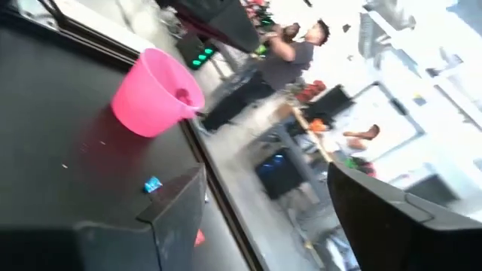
Q: Along the approach vector, what's the offset from the TCP to the pink cup near (154, 94)?
[a] 0.17 meters
[b] 0.05 meters
[c] 0.09 meters
[d] 0.31 meters
A: [d] 0.31 meters
Q: Need the left-right offset of the pink cup near (154, 94) wrt the fingertips.
[a] right: 0.15 meters
[b] left: 0.15 meters
A: [b] left: 0.15 meters
